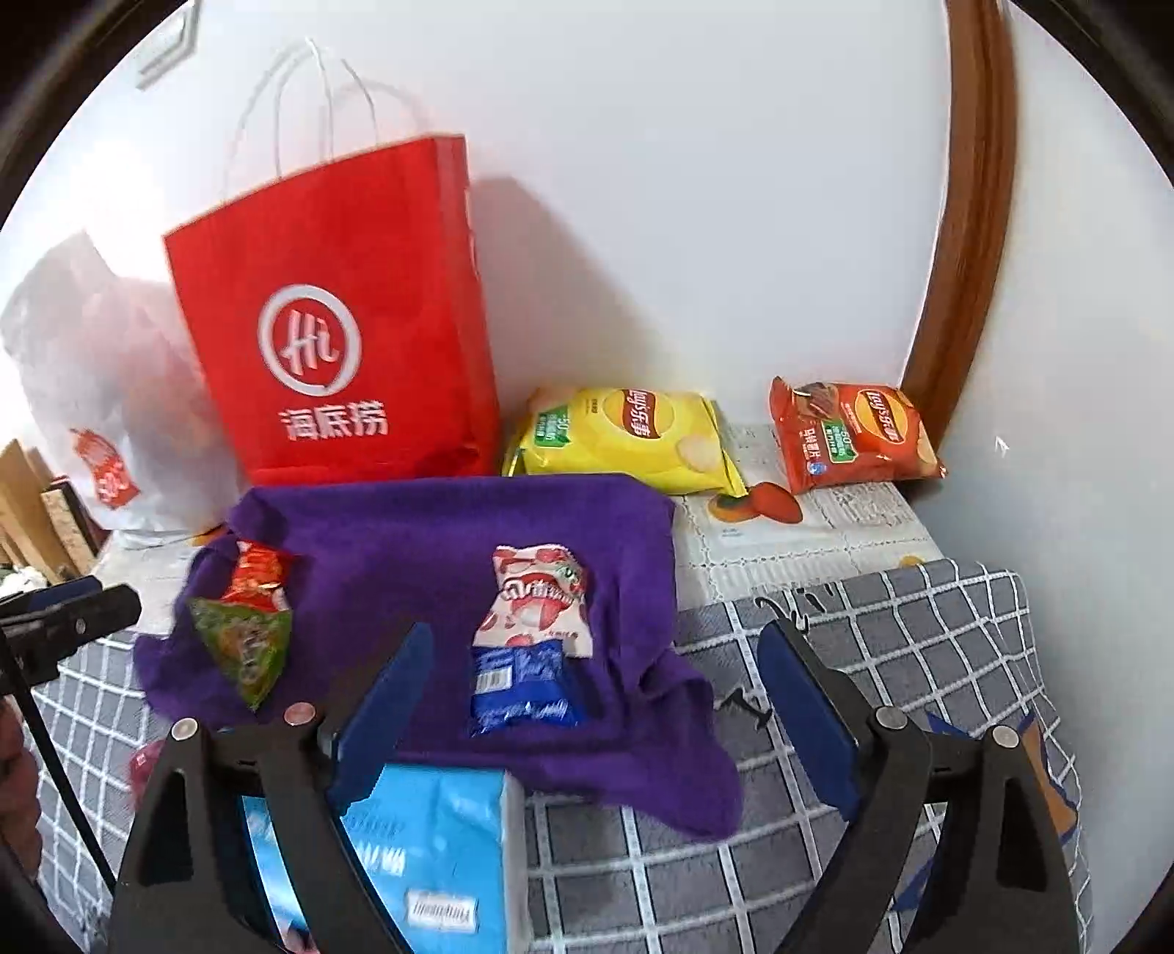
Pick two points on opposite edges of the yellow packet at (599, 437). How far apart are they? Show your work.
Physical size ≈ 16.5 cm
Endpoints: (521, 432), (721, 446)
Apparent size = √((721 - 521)² + (446 - 432)²) = 200 px
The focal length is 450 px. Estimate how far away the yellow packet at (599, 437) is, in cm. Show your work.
Distance = focal length × physical size / apparent size = 450 × 16.5 / 200 = 37.1 cm
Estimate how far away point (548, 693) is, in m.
0.217
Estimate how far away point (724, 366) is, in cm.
41.9
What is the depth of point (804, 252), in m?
0.343
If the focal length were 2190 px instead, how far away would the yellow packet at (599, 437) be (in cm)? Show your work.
Distance = focal length × physical size / apparent size = 2190 × 16.5 / 200 = 180.7 cm
